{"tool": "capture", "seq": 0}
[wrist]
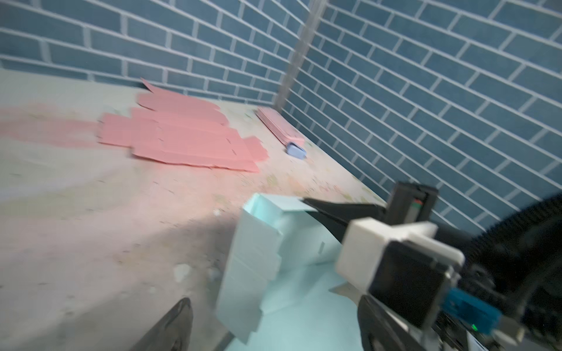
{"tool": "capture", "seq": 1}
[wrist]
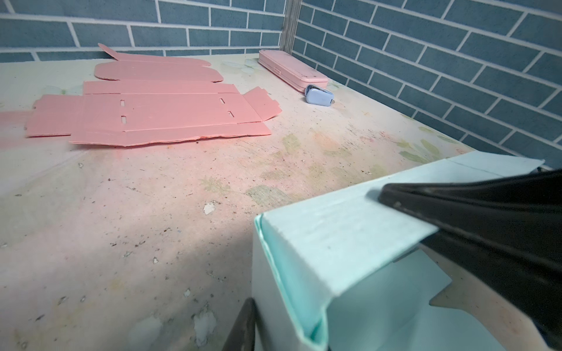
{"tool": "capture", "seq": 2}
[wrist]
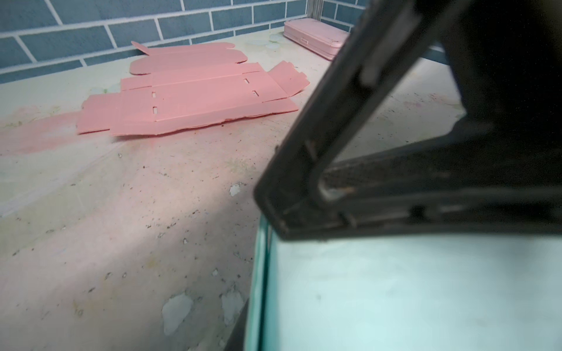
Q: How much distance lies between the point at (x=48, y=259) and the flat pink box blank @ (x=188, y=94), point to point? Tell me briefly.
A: Just about 9.6 in.
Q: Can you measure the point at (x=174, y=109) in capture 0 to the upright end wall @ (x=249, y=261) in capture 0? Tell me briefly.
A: Just about 17.8 in.
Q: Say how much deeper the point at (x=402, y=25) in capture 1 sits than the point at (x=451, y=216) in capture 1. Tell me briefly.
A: Approximately 17.0 in.
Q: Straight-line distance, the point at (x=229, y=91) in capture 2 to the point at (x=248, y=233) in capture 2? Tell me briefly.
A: Best guess: 9.3 in.
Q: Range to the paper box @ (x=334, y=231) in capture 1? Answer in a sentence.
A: The paper box @ (x=334, y=231) in capture 1 sits about 2.9 in away.
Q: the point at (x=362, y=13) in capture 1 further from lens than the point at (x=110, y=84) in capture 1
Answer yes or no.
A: Yes.
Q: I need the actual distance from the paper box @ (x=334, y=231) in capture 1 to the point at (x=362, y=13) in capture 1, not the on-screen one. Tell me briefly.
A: About 27.5 in apart.
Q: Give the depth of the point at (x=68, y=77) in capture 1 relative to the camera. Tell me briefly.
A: About 12.1 in.
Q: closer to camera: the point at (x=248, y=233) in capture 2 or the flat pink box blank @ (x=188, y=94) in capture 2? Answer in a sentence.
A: The point at (x=248, y=233) in capture 2 is closer.
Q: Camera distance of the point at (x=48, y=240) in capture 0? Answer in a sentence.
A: Its depth is about 7.6 in.
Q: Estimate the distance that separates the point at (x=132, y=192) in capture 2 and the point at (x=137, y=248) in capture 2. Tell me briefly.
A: Just about 2.3 in.
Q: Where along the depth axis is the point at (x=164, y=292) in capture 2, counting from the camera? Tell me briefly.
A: Around 5.3 in.
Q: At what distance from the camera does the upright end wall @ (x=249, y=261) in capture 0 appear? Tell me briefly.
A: Maybe 6.5 in.
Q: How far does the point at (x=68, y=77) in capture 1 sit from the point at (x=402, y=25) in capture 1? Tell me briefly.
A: Looks like 27.8 in.
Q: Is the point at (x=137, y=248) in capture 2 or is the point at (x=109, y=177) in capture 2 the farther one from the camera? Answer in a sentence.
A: The point at (x=109, y=177) in capture 2 is further away.
